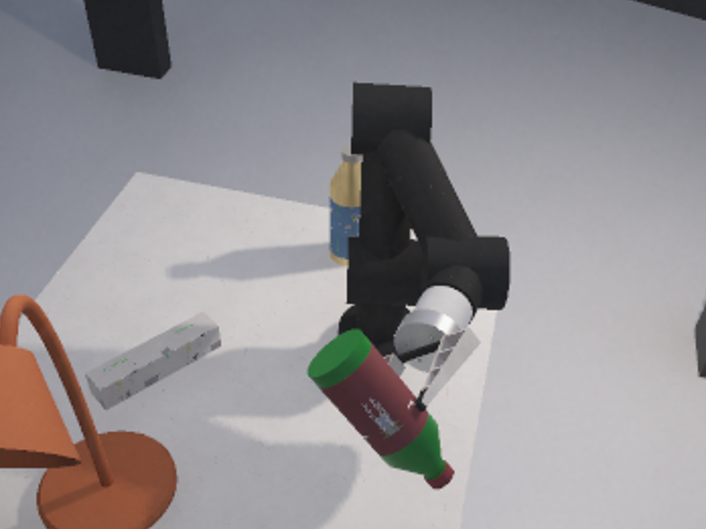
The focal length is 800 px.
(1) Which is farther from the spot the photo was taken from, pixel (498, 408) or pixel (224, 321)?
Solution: Pixel (498, 408)
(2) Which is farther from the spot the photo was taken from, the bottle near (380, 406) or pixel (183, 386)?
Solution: Pixel (183, 386)
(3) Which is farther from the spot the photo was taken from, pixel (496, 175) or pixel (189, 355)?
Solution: Pixel (496, 175)
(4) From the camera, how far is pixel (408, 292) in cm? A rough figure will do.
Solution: 108 cm
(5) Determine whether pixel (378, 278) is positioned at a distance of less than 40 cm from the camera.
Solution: Nope
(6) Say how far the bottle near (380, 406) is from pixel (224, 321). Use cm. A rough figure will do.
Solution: 52 cm
